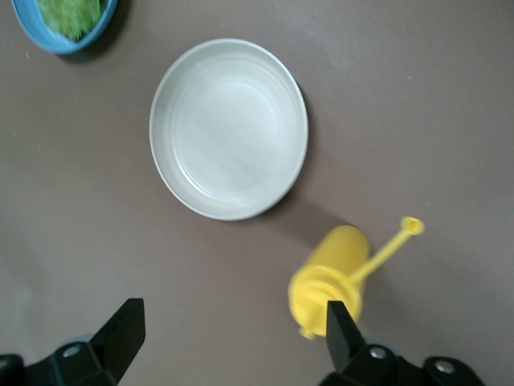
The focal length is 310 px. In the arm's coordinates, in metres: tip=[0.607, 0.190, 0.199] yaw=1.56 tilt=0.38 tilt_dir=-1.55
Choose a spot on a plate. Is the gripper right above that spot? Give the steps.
Plate: pixel (229, 129)
Where the gripper would land: (312, 225)
Gap right in the picture ≈ -0.097 m
Gap up in the picture ≈ 0.110 m
Picture right, in the arm's axes = (cos(yaw), sin(yaw)) = (cos(1.56), sin(1.56)) = (0.011, 1.000)
Picture up, in the arm's axes = (-sin(yaw), cos(yaw)) = (-1.000, 0.011)
Move = gap right × picture right + gap up × picture up = -0.097 × (0.011, 1.000) + 0.110 × (-1.000, 0.011) = (-0.111, -0.096) m
Target = tip + move = (0.607, 0.190) + (-0.111, -0.096) = (0.496, 0.094) m
Length of the move = √((-0.111)² + (-0.096)²) = 0.147 m
Lined up (within 0.02 m)? 0.147 ≥ 0.02, so no
